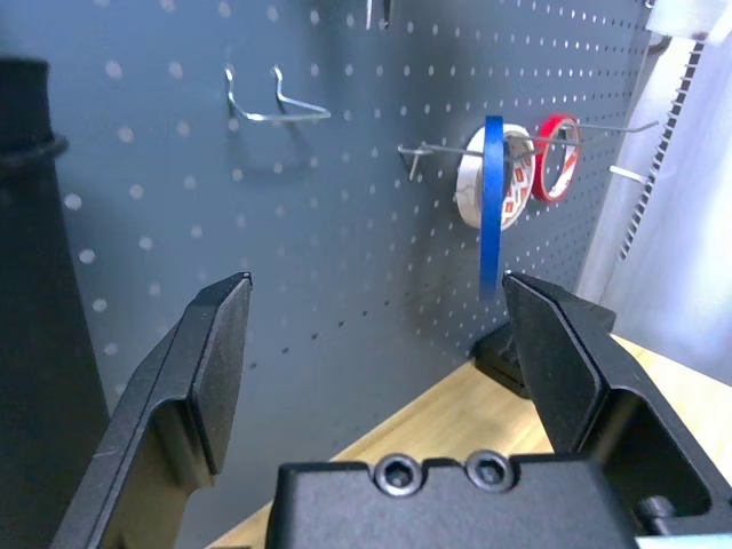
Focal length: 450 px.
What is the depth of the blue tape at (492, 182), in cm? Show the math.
Physical span ≈ 12.3 cm
Edges: (489, 298), (495, 117)
Apparent span = √((495 − 489)² + (298 − 117)²) = 181 px
Depth = focal length × physical span / apparent span = 450 × 12.3 / 181 = 30.6 cm
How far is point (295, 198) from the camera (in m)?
0.26
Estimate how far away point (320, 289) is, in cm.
30.4
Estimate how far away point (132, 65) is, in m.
0.18
